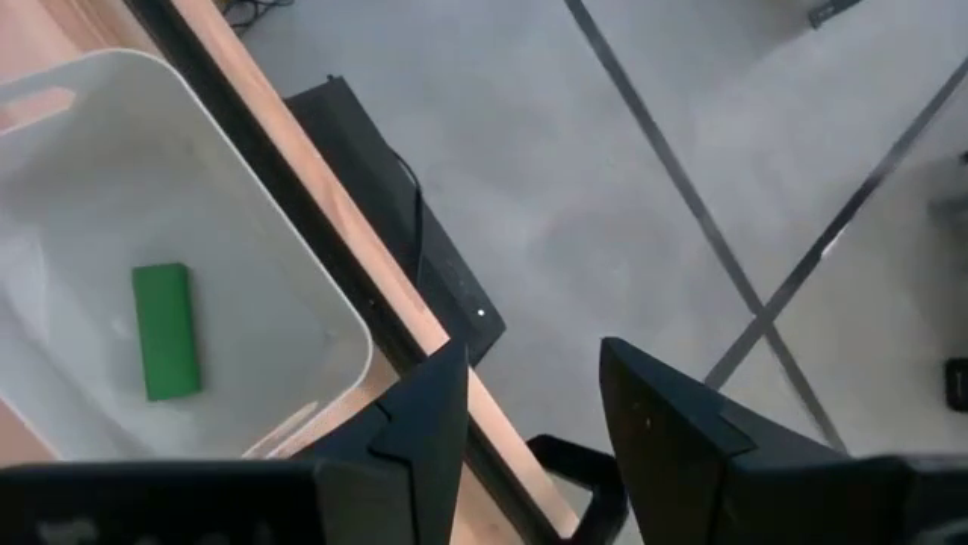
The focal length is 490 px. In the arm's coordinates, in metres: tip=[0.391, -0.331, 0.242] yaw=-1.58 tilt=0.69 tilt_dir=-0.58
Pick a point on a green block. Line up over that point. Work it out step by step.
Green block: pixel (164, 332)
Spot straight below the gripper: (357, 369)
Gap right in the image ≈ -0.111 m
Gap up in the image ≈ 0.019 m
Image right, in the arm's axes = (cos(yaw), sin(yaw)) = (cos(-1.58), sin(-1.58)) = (-0.009, -1.000)
Image up, in the arm's axes = (-sin(yaw), cos(yaw)) = (1.000, -0.009)
Move = gap right × image right + gap up × image up = -0.111 × (-0.009, -1.000) + 0.019 × (1.000, -0.009) = (0.020, 0.111) m
Goal = tip + move = (0.391, -0.331) + (0.020, 0.111) = (0.411, -0.220) m
Distance to move = √(0.020² + 0.111²) = 0.113 m
Lined up before moving (within 0.02 m)? 0.113 ≥ 0.02, so no
